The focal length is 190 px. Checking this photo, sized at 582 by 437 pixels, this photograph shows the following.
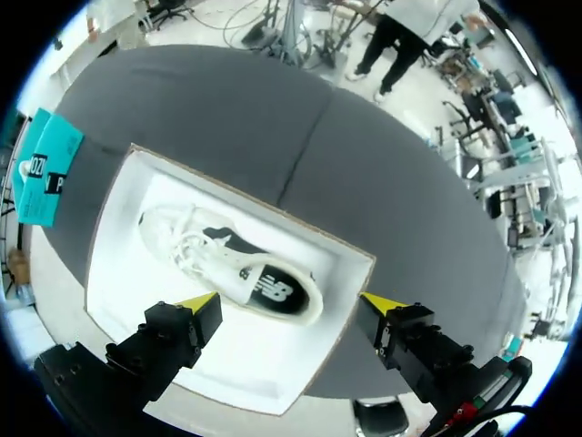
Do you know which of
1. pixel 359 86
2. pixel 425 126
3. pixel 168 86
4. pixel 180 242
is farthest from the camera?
pixel 425 126

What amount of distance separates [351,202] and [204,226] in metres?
0.253

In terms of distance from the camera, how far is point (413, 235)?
1.189 ft

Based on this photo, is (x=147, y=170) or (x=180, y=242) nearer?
(x=180, y=242)

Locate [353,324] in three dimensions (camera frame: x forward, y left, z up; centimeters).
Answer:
(32.2, -12.0, -19.6)

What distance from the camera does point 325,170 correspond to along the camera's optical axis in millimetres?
337

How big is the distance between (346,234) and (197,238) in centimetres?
24.3

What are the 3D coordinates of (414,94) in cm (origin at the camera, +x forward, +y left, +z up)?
(144.5, -136.9, 143.4)

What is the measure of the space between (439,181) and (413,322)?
0.511 m

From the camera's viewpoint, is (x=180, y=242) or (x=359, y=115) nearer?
(x=180, y=242)

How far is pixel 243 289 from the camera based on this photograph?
19.5 centimetres

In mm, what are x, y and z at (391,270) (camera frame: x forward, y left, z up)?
(345, -204, -97)

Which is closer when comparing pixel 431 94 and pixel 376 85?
pixel 376 85

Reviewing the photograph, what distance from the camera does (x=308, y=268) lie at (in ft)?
1.028

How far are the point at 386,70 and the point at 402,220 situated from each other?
211.7 cm

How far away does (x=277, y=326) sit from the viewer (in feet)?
0.972

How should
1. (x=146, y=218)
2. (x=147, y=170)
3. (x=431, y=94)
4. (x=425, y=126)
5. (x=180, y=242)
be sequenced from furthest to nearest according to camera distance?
(x=431, y=94) > (x=425, y=126) > (x=147, y=170) > (x=146, y=218) > (x=180, y=242)

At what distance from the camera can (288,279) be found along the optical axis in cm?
26.9

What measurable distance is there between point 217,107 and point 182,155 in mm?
120

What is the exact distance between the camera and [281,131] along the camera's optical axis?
33.1cm

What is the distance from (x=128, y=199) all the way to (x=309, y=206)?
31.5 cm

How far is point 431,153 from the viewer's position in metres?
0.405

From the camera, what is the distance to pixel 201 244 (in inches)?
8.16
